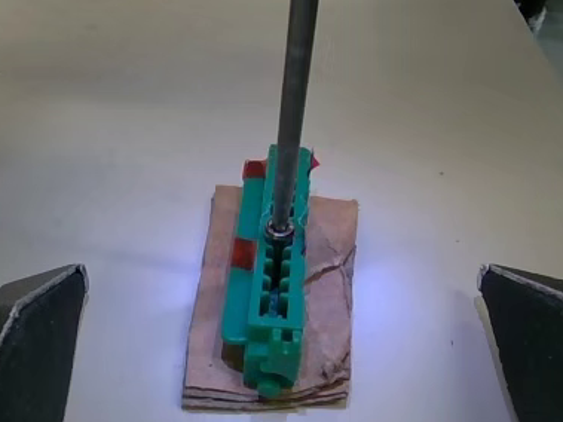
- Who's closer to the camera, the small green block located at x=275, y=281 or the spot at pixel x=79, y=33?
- The small green block located at x=275, y=281.
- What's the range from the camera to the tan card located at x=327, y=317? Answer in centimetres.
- Around 10.4 centimetres.
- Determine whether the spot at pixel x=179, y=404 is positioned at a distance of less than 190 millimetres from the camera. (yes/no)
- Yes.
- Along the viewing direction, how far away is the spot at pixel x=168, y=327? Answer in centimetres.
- Around 10.2 centimetres.
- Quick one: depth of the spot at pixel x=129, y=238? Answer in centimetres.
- Around 11.6 centimetres.
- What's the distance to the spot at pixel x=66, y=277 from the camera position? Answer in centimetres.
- Around 9.1 centimetres.
